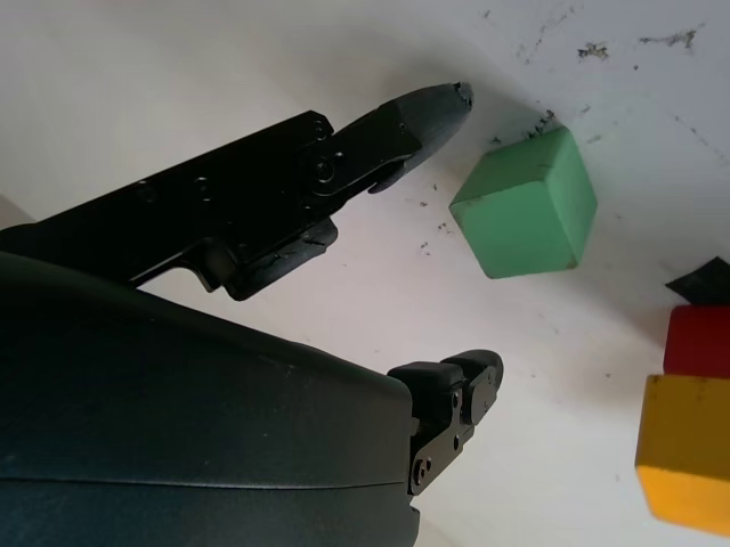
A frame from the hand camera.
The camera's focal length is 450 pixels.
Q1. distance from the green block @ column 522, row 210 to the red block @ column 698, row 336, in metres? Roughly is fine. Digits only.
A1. 0.11

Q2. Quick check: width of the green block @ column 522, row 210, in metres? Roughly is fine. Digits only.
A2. 0.06

